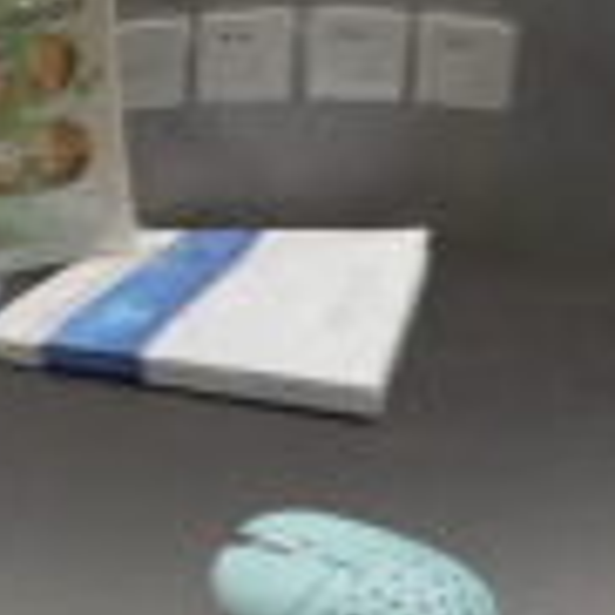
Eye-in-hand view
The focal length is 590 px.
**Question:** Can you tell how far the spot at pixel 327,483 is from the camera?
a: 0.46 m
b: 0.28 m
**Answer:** b: 0.28 m

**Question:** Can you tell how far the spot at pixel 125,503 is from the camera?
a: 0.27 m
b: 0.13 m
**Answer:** a: 0.27 m

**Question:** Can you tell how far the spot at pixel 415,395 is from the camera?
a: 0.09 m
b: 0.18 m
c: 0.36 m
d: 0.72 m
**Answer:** c: 0.36 m

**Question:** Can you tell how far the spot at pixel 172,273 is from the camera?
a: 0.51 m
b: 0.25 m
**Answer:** a: 0.51 m

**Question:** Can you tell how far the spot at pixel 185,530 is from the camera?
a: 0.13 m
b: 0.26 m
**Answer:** b: 0.26 m

